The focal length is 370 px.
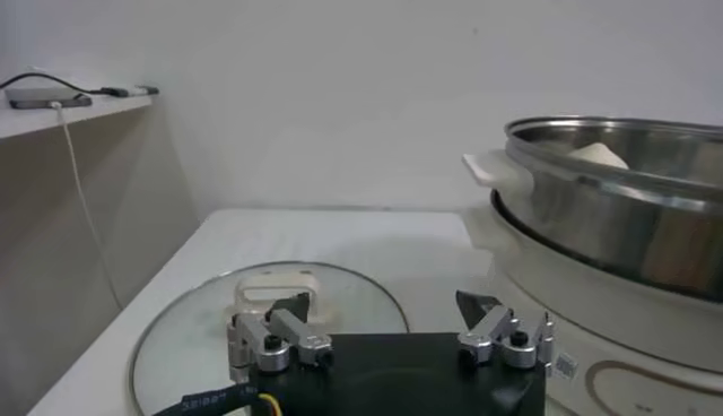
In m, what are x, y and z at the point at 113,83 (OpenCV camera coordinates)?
(-0.445, -0.227, 0.649)

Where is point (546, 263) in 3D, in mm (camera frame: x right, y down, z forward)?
(146, 42, 298)

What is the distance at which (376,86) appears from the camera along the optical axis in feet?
2.129

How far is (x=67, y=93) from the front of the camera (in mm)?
502

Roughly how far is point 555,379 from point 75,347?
3.339 ft

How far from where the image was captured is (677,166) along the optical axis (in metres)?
0.428

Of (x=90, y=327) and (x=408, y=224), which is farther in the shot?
(x=90, y=327)

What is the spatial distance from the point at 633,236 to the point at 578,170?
56mm

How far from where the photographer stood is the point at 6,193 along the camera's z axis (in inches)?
27.96

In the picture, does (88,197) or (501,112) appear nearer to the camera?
(501,112)

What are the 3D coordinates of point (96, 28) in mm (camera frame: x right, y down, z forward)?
(-451, -306, 616)

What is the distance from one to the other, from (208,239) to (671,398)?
1.957 ft

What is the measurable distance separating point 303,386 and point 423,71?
59.9 cm

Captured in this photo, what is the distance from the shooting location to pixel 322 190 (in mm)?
722

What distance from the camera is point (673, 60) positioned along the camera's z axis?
0.627 metres

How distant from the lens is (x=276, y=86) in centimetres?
65.0

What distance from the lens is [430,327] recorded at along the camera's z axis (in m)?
0.429

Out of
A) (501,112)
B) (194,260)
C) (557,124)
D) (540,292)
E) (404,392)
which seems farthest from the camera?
(501,112)

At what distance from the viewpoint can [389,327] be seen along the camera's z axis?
0.422 m

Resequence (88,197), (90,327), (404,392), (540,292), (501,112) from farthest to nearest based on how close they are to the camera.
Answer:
(90,327)
(88,197)
(501,112)
(540,292)
(404,392)

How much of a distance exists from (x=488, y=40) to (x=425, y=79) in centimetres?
12.0

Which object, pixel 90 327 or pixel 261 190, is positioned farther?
pixel 90 327

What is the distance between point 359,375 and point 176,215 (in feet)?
2.312
